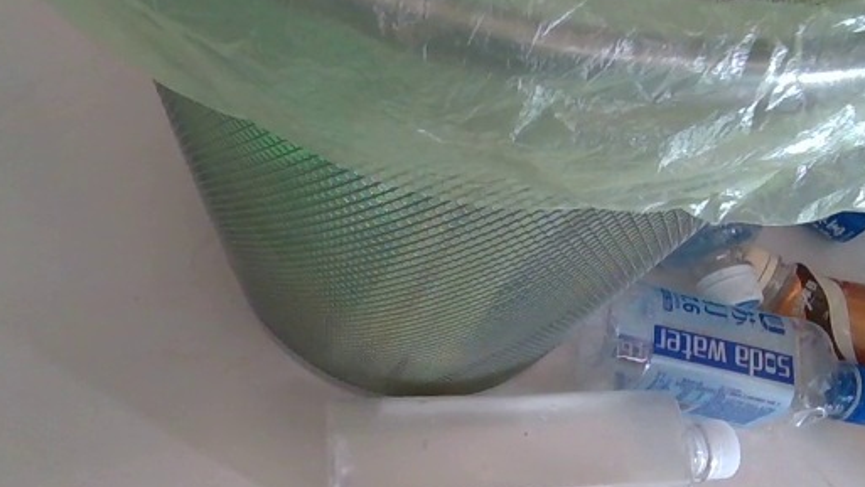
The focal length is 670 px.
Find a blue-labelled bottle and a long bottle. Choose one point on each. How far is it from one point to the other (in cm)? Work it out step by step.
Blue-labelled bottle: pixel (736, 366), depth ≈ 33.0 cm
Long bottle: pixel (413, 460), depth ≈ 31.1 cm
Difference across the image ≈ 16.6 cm
Depth difference = 33.0 - 31.1 = 1.9 cm
Distance = √(difference across the image² + depth difference²) = √(16.6² + 1.9²) = 16.7 cm
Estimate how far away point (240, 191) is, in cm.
21.4
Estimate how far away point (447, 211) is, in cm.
16.2
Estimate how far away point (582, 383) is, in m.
0.376
